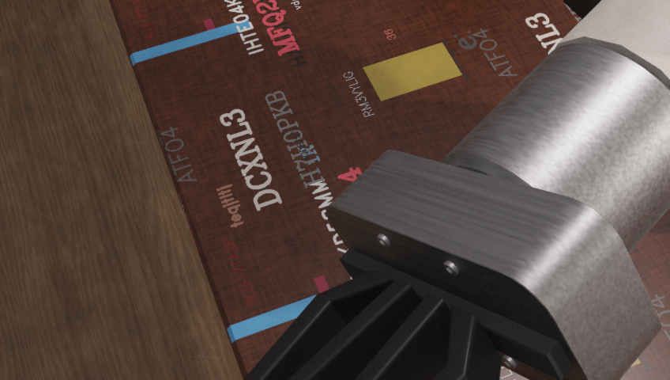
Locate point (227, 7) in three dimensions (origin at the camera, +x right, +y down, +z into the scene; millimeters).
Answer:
(-66, -111, 577)

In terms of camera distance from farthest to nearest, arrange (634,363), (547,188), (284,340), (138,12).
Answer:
(138,12), (634,363), (284,340), (547,188)

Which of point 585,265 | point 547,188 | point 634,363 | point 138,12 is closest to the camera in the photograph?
point 585,265

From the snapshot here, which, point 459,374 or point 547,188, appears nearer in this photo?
point 459,374

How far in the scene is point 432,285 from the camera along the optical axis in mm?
300

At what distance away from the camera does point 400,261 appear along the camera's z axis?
1.008ft

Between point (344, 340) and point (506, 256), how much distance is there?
0.207 ft

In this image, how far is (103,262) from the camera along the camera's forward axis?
4.477ft

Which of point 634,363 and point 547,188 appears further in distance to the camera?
point 634,363

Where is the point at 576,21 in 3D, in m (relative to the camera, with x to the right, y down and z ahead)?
(0.143, -0.100, 0.561)

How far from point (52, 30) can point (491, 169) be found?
1467 mm

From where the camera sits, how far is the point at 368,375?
0.896ft

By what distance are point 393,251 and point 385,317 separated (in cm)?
2.3

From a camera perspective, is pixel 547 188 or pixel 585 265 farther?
pixel 547 188

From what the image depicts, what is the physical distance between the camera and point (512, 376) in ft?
1.43

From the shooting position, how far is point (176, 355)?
50.38 inches

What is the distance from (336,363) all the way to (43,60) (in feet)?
4.64

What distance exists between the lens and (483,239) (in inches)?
10.46

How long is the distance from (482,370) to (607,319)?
0.04 meters

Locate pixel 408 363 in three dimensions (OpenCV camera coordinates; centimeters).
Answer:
(2.2, 5.1, 27.8)

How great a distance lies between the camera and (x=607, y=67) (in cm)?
29.8

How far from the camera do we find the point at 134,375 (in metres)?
1.26

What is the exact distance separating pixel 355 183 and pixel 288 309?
0.495 feet
